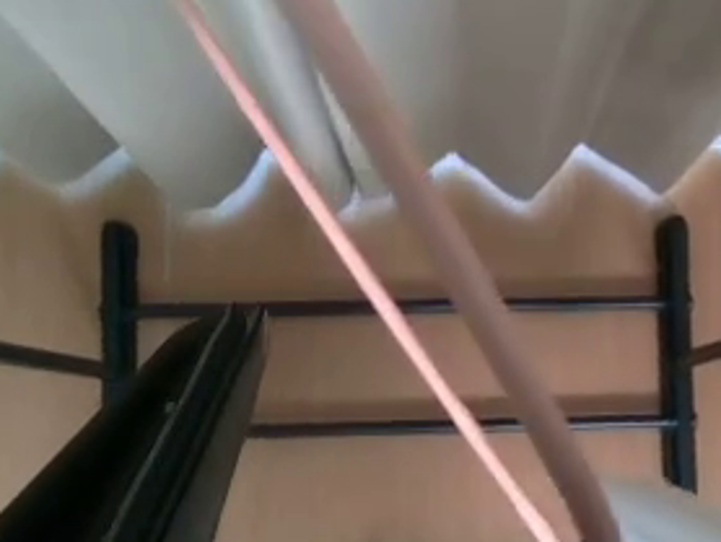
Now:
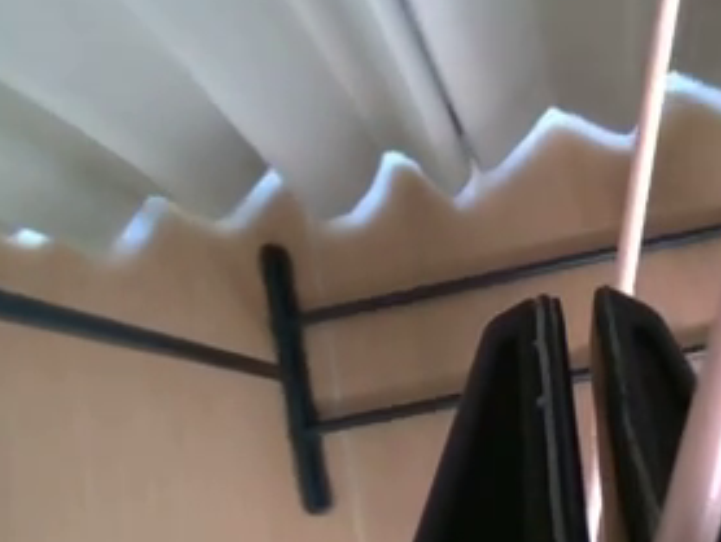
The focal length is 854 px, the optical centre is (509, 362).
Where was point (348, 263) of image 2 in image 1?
[205, 260]
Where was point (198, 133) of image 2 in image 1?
[38, 94]
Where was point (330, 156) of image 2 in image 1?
[197, 149]
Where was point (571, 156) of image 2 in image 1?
[466, 204]
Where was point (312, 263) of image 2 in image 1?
[163, 252]
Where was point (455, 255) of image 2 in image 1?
[321, 275]
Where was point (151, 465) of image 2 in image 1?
out of view
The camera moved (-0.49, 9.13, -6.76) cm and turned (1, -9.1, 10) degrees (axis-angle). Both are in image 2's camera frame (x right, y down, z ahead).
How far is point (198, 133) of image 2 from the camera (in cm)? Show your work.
In image 1: (38, 94)
Lens distortion: small
With the camera's turn undone = (38, 94) rotated by (-1, 9.1, -10) degrees = (169, 197)
Parallax in y = 197 - 133 = 64 px
Pixels from centre = 197 - 362 = -165 px
Depth = (focal length * move down - pixels from centre * move ahead) / parallax = (854 * 9.13 - (-165) * (-6.76)) / 64 = (7797.02 - 1115.4) / 64 = 6681.62 / 64 = 104.4 cm
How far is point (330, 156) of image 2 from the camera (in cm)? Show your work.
In image 1: (197, 149)
Lens distortion: small
With the camera's turn undone = (197, 149) rotated by (-1, 9.1, -10) degrees = (315, 217)
Parallax in y = 217 - 156 = 61 px
Pixels from centre = 217 - 362 = -145 px
Depth = (focal length * move down - pixels from centre * move ahead) / parallax = (854 * 9.13 - (-145) * (-6.76)) / 61 = (7797.02 - 980.2) / 61 = 6816.82 / 61 = 111.8 cm
